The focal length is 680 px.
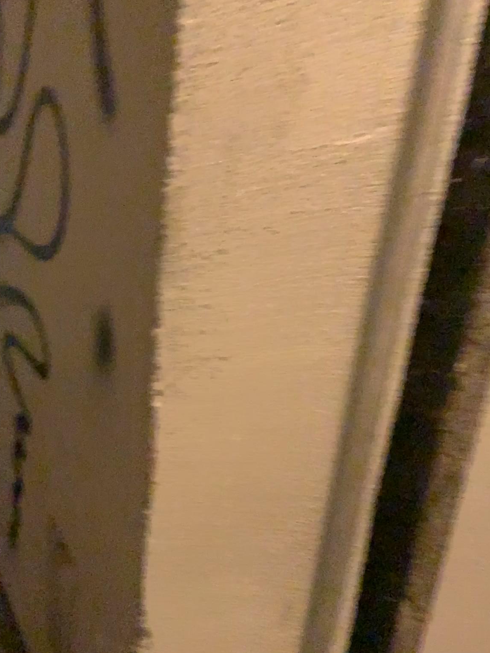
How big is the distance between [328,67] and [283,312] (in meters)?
0.25

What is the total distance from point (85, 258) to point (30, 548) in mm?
740

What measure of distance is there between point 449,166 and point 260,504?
45 cm

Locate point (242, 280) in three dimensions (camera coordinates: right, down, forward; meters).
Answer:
(0.00, -0.05, 0.72)

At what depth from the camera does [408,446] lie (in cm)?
95

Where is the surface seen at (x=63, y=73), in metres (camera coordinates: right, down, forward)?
(-0.27, -0.37, 1.00)

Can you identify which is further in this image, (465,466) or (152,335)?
(465,466)

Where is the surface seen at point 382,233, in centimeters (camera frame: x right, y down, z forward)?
(15, -10, 76)

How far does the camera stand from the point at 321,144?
68 cm

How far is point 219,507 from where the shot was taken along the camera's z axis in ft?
2.69

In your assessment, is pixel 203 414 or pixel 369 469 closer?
pixel 203 414

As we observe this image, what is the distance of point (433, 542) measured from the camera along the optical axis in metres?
0.98

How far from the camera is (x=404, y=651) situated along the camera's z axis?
105 centimetres

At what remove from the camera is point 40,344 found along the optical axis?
1.21m

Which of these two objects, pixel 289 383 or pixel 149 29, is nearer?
pixel 149 29

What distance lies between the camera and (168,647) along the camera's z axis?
89cm

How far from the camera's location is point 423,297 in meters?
0.80

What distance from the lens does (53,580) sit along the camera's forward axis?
1.26m

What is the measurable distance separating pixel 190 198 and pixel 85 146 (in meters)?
0.27

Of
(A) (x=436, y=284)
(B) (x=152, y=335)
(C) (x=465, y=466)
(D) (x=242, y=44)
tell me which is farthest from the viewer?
(C) (x=465, y=466)

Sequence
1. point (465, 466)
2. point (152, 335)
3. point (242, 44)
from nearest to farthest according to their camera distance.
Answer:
point (242, 44) → point (152, 335) → point (465, 466)

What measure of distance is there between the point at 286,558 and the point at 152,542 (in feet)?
0.58

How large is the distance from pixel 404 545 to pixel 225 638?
0.29 m
